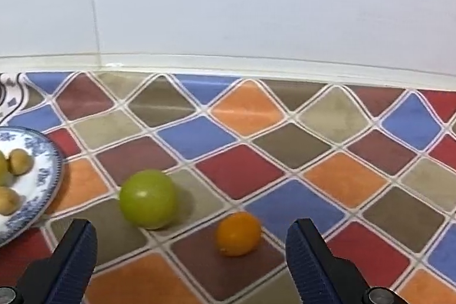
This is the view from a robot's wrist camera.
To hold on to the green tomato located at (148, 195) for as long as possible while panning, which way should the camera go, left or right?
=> Left
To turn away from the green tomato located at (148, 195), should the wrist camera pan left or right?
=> Right
